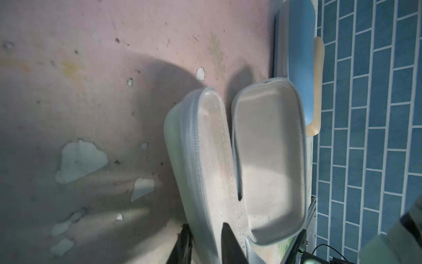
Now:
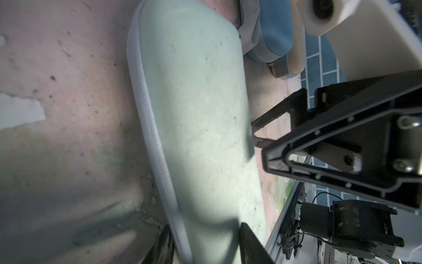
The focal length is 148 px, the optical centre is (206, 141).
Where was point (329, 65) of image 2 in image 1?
[338, 122]
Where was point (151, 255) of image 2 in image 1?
on the gripper
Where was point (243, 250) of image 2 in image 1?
on the gripper
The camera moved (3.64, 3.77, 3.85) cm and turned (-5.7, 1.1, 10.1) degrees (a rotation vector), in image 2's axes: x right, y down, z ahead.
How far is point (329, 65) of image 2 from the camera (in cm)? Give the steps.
In image 1: (338, 122)
Lens distortion: small, but non-square pixels can throw off triangulation
Depth by eye: about 46.7 cm
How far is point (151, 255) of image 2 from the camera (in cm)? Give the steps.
In image 1: it moves with the camera, so can't triangulate
Depth by eye: about 6.9 cm
